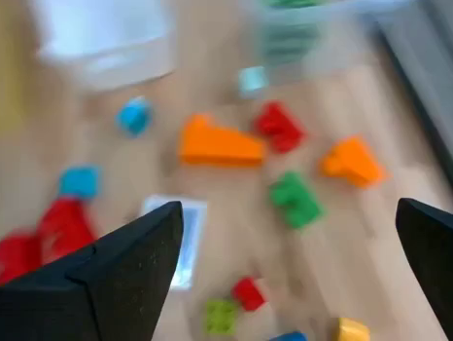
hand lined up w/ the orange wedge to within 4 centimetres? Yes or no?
No
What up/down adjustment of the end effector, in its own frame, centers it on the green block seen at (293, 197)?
Down by 10.8 centimetres
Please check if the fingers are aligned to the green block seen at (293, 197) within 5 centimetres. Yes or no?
No
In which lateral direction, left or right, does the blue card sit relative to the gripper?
Left
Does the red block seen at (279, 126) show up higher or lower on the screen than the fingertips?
Higher
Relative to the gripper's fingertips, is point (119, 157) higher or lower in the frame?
Higher
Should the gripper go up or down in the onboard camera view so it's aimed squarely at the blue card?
Down
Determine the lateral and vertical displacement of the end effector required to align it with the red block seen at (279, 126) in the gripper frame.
Right by 0.4 centimetres, then down by 3.8 centimetres
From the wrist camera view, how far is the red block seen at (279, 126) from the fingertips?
28.9 centimetres
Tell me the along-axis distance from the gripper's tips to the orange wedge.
25.4 centimetres
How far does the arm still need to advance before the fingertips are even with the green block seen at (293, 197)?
23.1 centimetres
